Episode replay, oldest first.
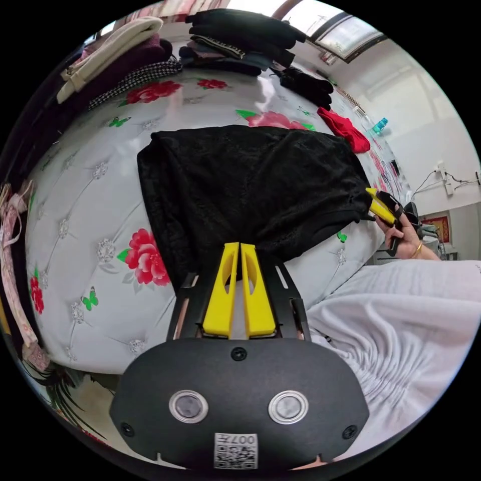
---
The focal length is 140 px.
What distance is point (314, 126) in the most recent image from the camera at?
29.4 cm.
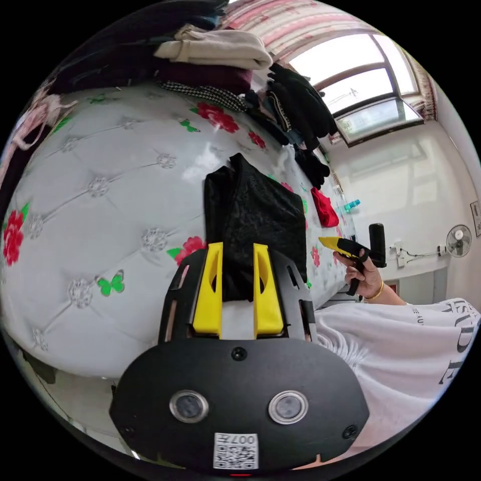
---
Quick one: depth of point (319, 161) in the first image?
23.6 cm.
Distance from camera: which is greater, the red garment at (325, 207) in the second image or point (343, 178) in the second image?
Point (343, 178) in the second image.
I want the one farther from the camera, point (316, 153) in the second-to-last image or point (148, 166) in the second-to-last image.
Point (316, 153) in the second-to-last image.
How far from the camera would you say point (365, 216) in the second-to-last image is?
26.9 cm.
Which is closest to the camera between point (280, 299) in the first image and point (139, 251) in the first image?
Point (280, 299) in the first image.
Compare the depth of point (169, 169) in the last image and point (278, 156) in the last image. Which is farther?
Point (278, 156) in the last image.
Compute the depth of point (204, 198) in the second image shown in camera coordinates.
22.3 cm.
